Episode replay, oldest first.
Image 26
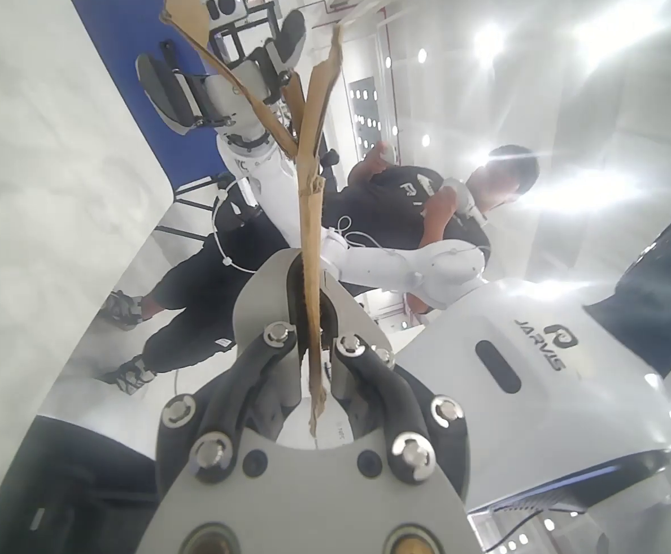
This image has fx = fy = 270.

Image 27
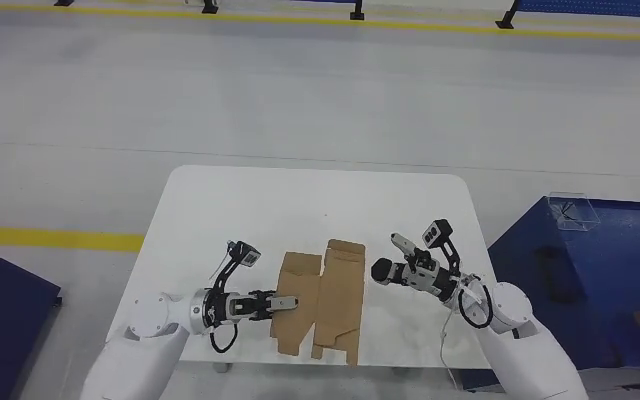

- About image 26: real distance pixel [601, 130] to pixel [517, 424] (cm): 559.2
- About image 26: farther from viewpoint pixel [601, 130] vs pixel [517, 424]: pixel [601, 130]
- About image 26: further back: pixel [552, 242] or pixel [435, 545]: pixel [552, 242]
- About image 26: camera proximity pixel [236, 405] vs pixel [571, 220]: pixel [236, 405]
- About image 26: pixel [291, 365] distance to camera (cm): 8.7
